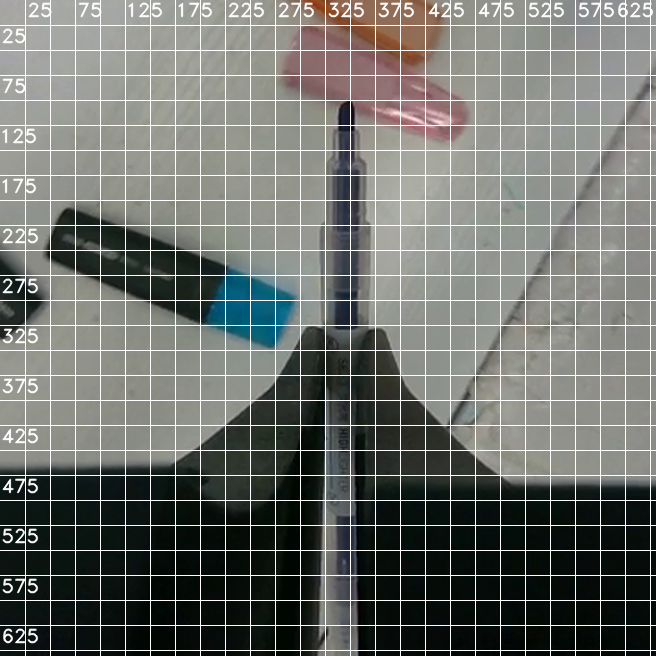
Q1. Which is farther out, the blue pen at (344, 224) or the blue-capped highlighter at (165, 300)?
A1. the blue-capped highlighter

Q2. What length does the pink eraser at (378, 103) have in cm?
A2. 8.3 cm

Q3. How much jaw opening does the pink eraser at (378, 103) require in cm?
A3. 2.7 cm

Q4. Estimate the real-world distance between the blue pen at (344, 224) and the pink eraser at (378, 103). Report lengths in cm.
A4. 18.0 cm

